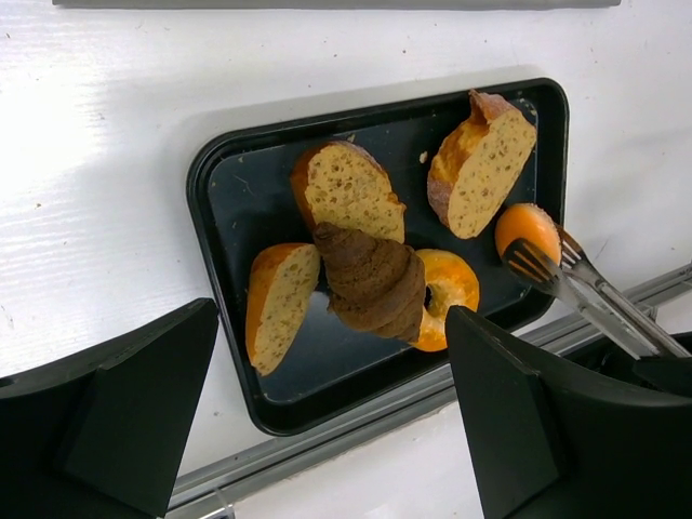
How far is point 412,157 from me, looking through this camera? 34.7cm.
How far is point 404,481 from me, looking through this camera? 45.1cm.
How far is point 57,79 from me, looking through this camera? 23.0cm.
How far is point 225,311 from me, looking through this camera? 28.9cm.
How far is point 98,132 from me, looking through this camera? 24.5cm.
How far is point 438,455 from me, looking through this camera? 46.5cm.
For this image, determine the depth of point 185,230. 28.3cm.
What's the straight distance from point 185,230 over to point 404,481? 34.9cm.
